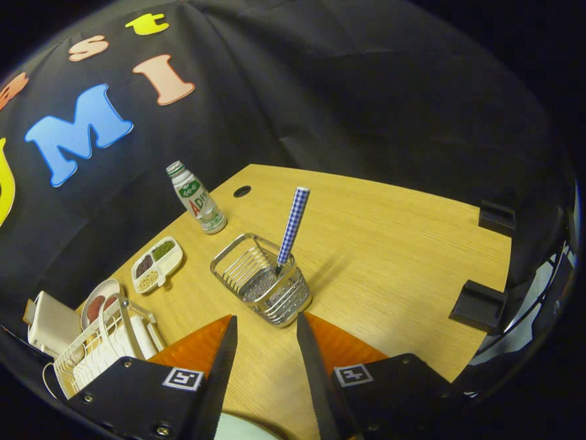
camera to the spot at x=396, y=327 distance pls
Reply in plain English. The camera is separated from the spot at x=396, y=327 by 19 cm.
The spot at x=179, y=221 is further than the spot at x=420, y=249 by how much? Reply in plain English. From the camera, the spot at x=179, y=221 is more distant than the spot at x=420, y=249 by 29 cm.
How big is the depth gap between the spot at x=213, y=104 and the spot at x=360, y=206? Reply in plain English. Along the optical axis, the spot at x=213, y=104 is offset behind the spot at x=360, y=206 by 32 cm.
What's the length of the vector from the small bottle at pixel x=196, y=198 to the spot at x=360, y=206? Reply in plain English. Going straight from the small bottle at pixel x=196, y=198 to the spot at x=360, y=206 covers 31 cm.
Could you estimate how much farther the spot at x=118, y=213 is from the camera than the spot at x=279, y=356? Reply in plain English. Along the optical axis, the spot at x=118, y=213 is offset behind the spot at x=279, y=356 by 33 cm.
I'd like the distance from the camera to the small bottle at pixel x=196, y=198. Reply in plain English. The camera is separated from the small bottle at pixel x=196, y=198 by 39 cm.
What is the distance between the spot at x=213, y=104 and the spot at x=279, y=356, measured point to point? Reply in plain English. The estimated distance from the spot at x=279, y=356 to the spot at x=213, y=104 is 92 cm.
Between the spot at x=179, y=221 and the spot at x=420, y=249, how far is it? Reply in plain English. Between the spot at x=420, y=249 and the spot at x=179, y=221, the distance is 59 cm.
